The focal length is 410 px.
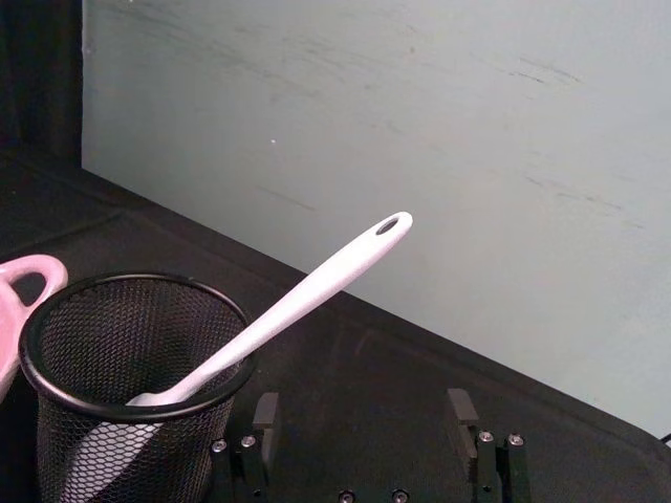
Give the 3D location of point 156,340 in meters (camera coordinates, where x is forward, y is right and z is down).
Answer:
(0.216, -0.094, 0.046)

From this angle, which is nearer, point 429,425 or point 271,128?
point 429,425

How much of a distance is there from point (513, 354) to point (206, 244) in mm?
578

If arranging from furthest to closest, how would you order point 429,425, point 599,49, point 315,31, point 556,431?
point 315,31 → point 599,49 → point 556,431 → point 429,425

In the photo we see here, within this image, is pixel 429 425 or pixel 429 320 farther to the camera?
pixel 429 320

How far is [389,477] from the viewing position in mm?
267

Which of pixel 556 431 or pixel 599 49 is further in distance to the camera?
pixel 599 49

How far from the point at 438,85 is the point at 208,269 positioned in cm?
44.1

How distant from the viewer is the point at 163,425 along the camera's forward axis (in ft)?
0.476

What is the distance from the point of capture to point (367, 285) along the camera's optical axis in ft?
2.538

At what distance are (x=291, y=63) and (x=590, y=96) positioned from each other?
0.444 meters

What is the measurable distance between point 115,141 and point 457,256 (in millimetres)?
703

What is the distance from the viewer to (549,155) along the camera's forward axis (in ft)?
1.971

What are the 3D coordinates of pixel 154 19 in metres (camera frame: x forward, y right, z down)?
(0.713, -0.314, -0.406)

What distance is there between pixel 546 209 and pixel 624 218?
0.105m

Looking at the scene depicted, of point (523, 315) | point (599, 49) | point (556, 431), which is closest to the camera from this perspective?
point (556, 431)

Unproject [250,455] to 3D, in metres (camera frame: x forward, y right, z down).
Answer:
(0.136, -0.028, 0.067)

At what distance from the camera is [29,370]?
0.460 ft

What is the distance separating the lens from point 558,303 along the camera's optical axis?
2.215 feet

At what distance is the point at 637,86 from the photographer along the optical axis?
53.9cm

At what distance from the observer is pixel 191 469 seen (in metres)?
0.173

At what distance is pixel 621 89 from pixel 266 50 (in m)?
0.522

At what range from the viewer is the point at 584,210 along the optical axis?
0.612 metres
